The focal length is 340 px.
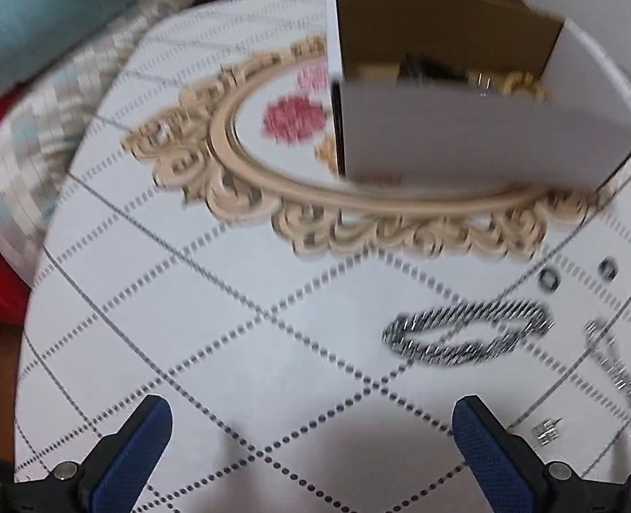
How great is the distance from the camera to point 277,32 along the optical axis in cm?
26.9

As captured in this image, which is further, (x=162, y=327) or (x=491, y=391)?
(x=162, y=327)

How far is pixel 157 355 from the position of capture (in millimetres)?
163

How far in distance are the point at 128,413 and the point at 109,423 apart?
16 mm

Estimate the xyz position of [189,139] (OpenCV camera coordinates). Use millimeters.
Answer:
(-88, -84, 221)

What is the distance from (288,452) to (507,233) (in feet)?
0.532

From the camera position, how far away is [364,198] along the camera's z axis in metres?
0.187

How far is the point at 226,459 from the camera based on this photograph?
0.139 m

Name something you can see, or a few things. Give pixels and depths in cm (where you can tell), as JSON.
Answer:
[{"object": "thin silver chain", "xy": [614, 359]}, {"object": "thick silver bracelet", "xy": [465, 332]}, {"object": "ornate cream tray", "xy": [363, 209], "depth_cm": 18.4}, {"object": "white cardboard box", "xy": [475, 136], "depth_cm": 15.0}]

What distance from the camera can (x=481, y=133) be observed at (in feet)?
0.486

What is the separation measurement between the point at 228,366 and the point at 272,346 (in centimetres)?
2.4

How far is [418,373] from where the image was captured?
14.8 centimetres

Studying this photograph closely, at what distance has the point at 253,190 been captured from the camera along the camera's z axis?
196 millimetres

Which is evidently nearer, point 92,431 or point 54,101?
point 92,431

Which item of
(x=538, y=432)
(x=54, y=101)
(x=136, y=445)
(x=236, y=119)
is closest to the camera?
(x=136, y=445)

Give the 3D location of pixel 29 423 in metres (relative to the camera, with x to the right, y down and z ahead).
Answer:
(-0.195, 0.105, 0.150)

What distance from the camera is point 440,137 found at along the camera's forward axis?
0.155 m

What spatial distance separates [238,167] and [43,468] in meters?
0.238
